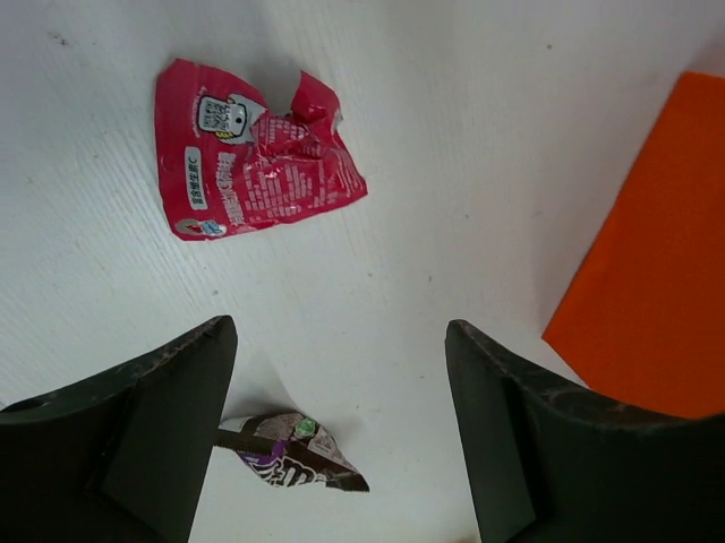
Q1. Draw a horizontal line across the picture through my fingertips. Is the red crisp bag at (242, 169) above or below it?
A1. In the picture, the red crisp bag at (242, 169) is above the fingertips.

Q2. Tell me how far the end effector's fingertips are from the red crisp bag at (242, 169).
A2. The straight-line distance between the gripper tips and the red crisp bag at (242, 169) is 87 millimeters.

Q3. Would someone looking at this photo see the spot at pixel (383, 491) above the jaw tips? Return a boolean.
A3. False.

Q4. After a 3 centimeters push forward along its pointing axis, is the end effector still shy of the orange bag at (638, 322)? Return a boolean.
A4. True

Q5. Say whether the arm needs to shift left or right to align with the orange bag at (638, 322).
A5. To reach the orange bag at (638, 322), the hand has to go right.

